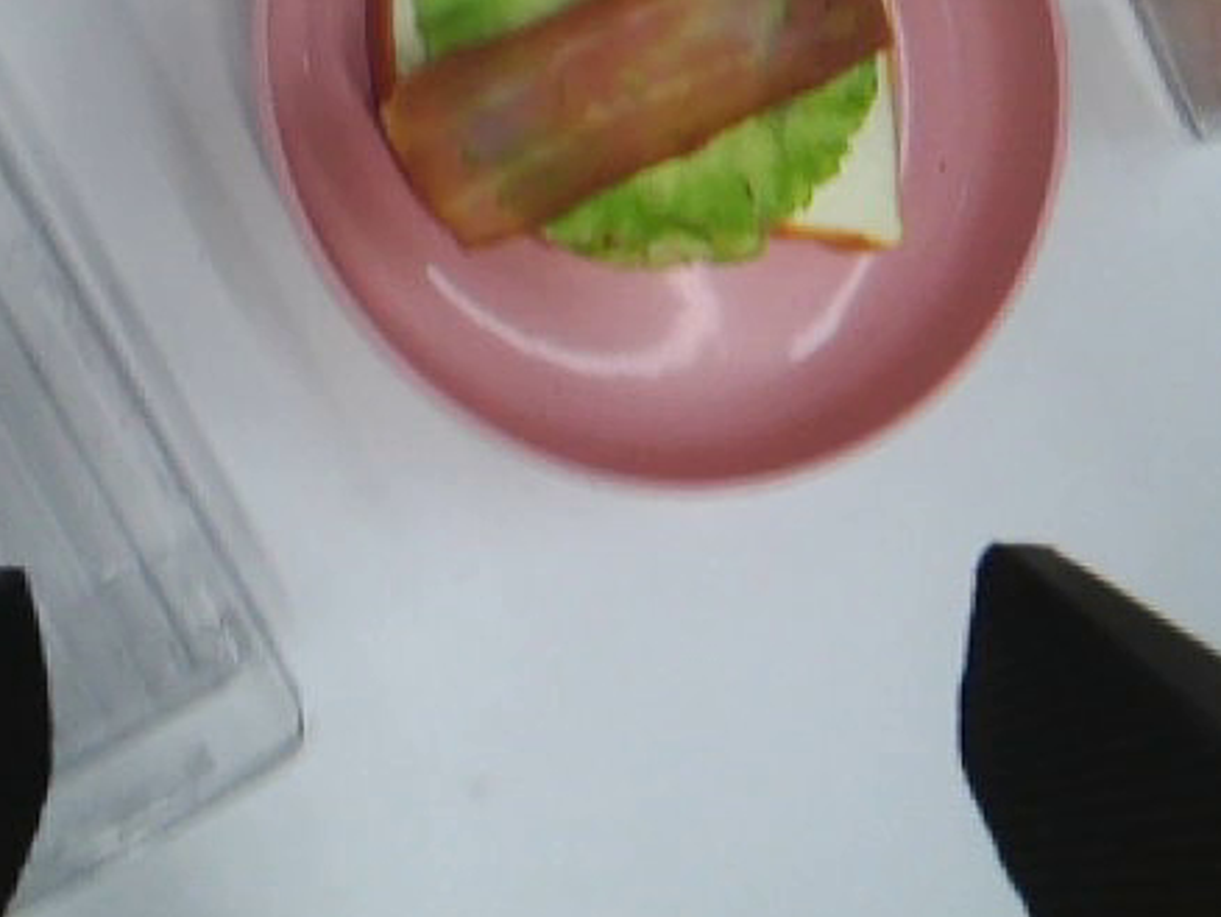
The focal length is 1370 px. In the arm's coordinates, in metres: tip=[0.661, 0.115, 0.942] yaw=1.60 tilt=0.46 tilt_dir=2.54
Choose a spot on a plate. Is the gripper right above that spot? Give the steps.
Plate: at (759, 366)
Where the gripper would land: (220, 425)
Gap right in the image ≈ 0.136 m
Gap up in the image ≈ 0.015 m
Image right, in the arm's axes = (cos(yaw), sin(yaw)) = (cos(1.60), sin(1.60)) = (-0.029, 1.000)
Image up, in the arm's axes = (-sin(yaw), cos(yaw)) = (-1.000, -0.029)
Move = gap right × image right + gap up × image up = 0.136 × (-0.029, 1.000) + 0.015 × (-1.000, -0.029) = (-0.019, 0.136) m
Goal = tip + move = (0.661, 0.115) + (-0.019, 0.136) = (0.642, 0.251) m
Distance to move = √((-0.019)² + 0.136²) = 0.137 m
Lined up (within 0.02 m)? 0.137 ≥ 0.02, so no
